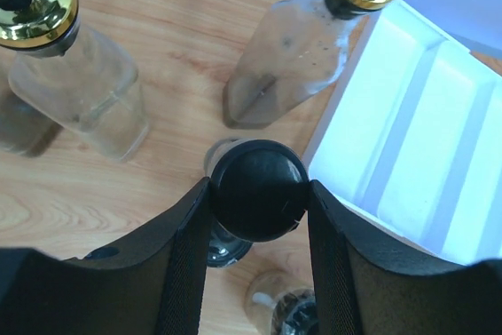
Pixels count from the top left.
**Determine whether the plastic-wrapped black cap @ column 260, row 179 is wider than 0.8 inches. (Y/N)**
Y.

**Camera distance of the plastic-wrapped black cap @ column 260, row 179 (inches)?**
5.3

